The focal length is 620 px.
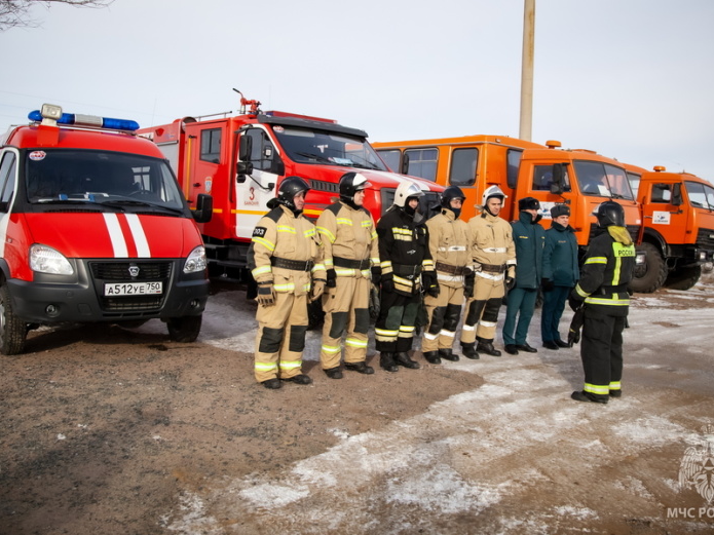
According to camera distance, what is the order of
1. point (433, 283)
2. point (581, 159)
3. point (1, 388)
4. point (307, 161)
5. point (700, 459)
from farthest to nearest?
point (581, 159), point (307, 161), point (433, 283), point (1, 388), point (700, 459)

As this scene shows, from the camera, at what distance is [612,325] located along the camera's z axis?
5533 millimetres

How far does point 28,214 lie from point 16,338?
1232mm

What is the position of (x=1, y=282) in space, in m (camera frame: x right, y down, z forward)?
(-3.64, 0.16, 6.31)

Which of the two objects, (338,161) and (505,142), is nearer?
(338,161)

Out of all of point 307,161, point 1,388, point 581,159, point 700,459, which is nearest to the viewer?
point 700,459

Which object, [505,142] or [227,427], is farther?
[505,142]

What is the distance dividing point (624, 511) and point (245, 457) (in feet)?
7.53

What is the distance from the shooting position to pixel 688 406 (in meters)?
5.52

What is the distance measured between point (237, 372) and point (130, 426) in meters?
1.62

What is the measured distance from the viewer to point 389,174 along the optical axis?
8765 mm

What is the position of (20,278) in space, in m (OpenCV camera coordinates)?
(-3.18, 0.11, 5.80)

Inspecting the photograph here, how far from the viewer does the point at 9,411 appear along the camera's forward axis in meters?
4.68

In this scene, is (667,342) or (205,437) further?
(667,342)

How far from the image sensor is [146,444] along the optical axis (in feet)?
13.7

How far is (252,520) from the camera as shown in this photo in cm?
318

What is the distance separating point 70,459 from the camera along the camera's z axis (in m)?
3.88

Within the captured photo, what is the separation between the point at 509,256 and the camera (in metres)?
7.31

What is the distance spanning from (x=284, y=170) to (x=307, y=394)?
12.2ft

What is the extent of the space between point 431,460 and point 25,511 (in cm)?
237

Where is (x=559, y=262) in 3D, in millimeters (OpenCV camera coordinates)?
(2665, -68, 8099)

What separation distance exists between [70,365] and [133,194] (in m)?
1.96

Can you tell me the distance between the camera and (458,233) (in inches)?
269
